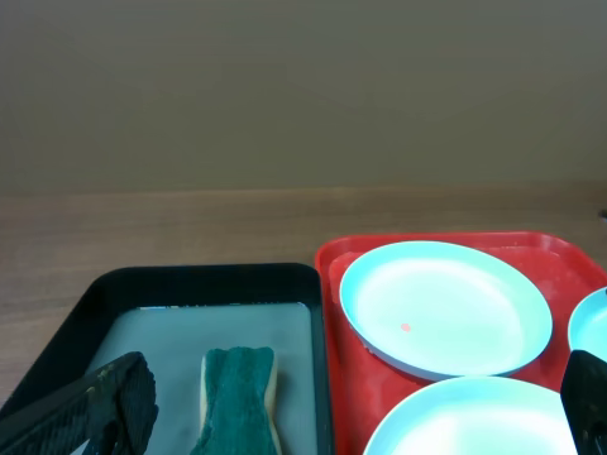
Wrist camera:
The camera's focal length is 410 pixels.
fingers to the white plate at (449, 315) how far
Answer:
About 29.8 cm
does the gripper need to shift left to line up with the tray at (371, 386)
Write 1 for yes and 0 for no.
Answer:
0
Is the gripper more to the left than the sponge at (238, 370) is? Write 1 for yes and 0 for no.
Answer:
0
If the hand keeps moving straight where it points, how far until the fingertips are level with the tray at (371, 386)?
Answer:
About 15.1 cm
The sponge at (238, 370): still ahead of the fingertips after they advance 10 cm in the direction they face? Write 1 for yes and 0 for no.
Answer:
1
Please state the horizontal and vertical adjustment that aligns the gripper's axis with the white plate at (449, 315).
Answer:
Right: 8.4 cm / down: 16.6 cm
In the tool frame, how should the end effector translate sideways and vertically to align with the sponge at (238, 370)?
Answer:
Left: 7.9 cm / down: 13.4 cm
